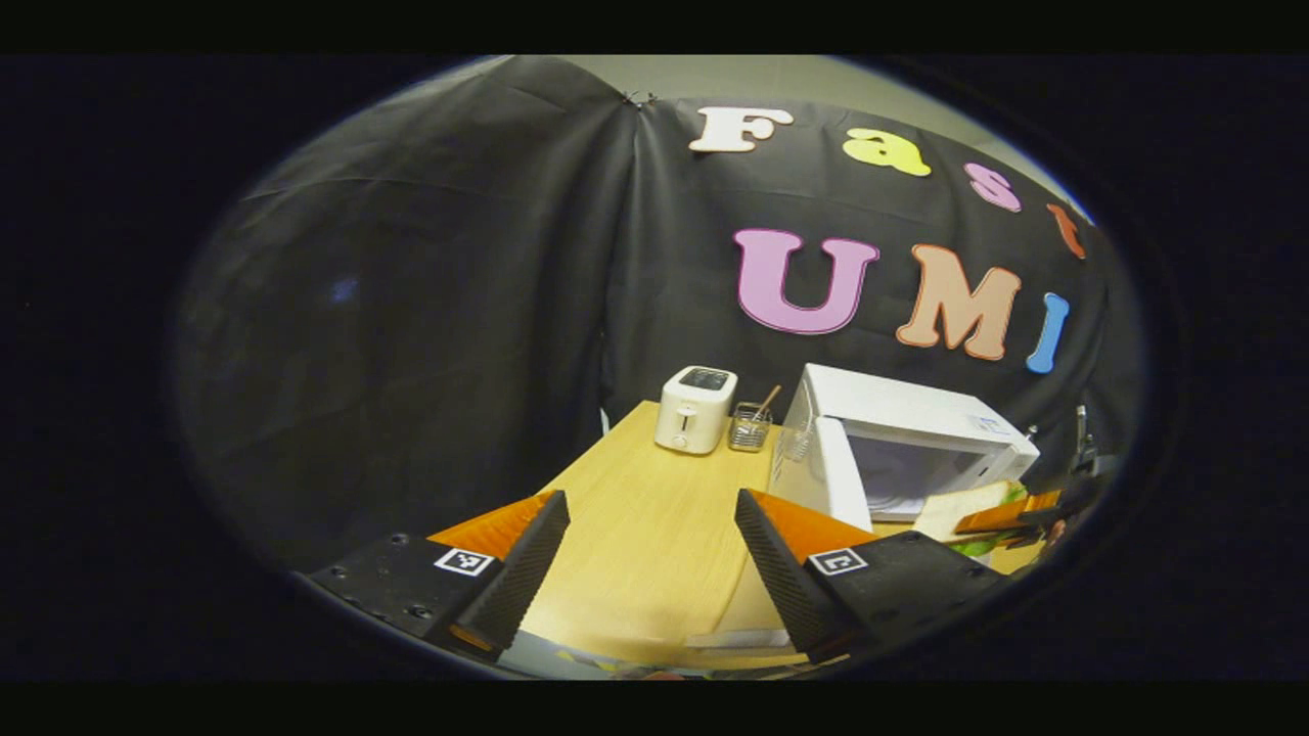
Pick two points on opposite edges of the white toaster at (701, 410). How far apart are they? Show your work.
Actual span ≈ 14.3 cm
Edge pixels: (661, 401), (728, 416)
Apparent span = sqrt((728 - 661)^2 + (416 - 401)^2) = 69 px
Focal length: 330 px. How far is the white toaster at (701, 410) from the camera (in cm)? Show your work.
Distance = focal length * actual span / apparent span = 330 * 14.3 / 69 = 68.4 cm
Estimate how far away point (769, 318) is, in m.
0.73
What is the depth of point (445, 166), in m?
0.34
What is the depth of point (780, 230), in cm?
66.8
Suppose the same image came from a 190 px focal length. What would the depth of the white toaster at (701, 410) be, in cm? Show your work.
Distance = focal length * actual span / apparent span = 190 * 14.3 / 69 = 39.4 cm
